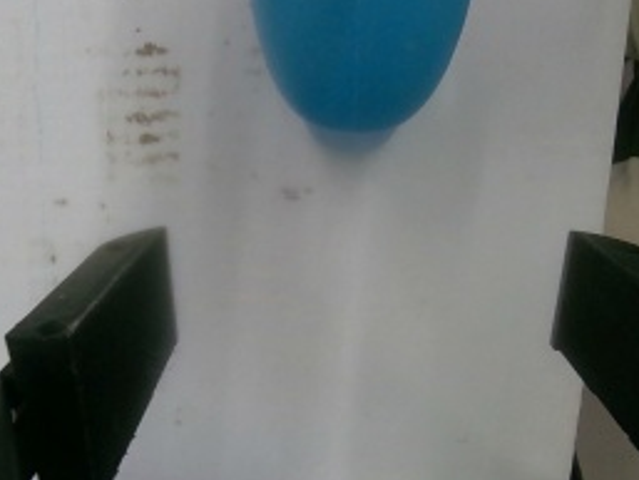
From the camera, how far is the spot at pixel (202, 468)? about 30.9 centimeters
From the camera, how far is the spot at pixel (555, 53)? about 26.9 centimeters
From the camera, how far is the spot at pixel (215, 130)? about 28.2 centimeters
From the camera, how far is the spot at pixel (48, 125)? about 28.5 centimeters
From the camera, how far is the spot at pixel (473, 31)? about 26.9 centimeters
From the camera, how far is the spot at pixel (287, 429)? about 30.3 centimeters
